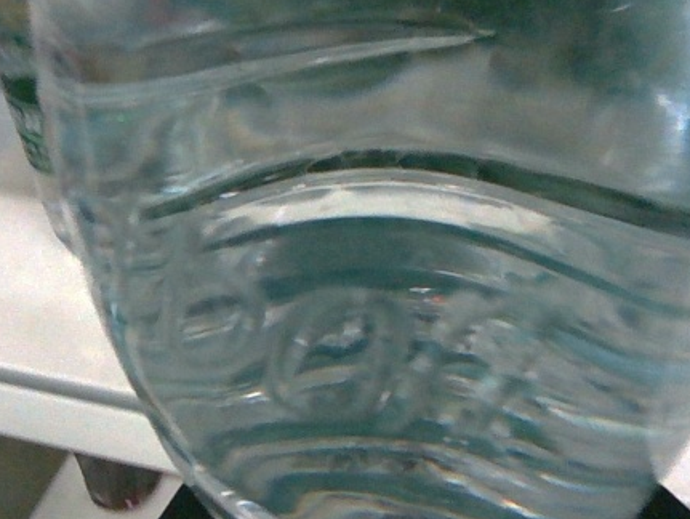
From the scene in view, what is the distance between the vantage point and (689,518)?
0.073 metres

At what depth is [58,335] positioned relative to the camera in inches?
12.71

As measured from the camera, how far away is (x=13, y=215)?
40.4 cm

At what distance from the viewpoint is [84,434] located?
30.2 cm

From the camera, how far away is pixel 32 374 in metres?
0.305

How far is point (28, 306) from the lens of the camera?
1.117 ft

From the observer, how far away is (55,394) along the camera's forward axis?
1.000 feet

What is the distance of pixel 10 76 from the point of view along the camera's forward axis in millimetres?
276

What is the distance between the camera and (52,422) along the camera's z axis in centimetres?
30.4
